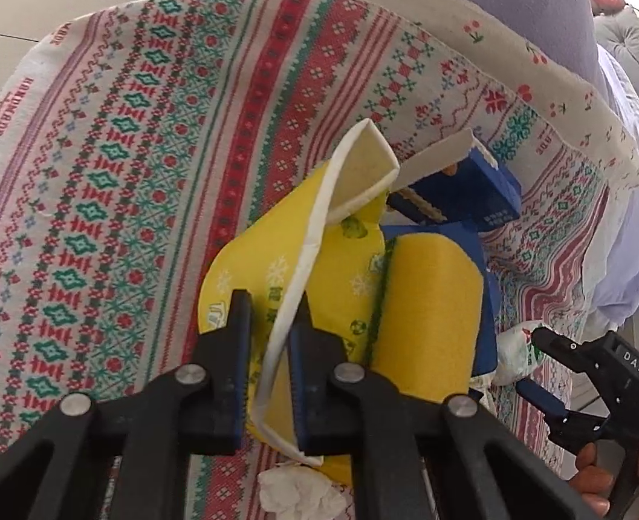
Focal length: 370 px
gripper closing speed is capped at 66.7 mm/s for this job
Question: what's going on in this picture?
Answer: a black two-fingered gripper is reaching toward a yellow item with a white edge, lying with other small things on a patterned cloth.

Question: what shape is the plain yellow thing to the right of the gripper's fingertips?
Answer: roughly a cylinder, like a roll

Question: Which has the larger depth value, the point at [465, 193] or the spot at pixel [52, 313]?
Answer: I think the point at [465, 193].

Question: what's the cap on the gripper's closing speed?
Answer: 66.7 mm/s

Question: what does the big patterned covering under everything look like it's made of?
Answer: woven fabric

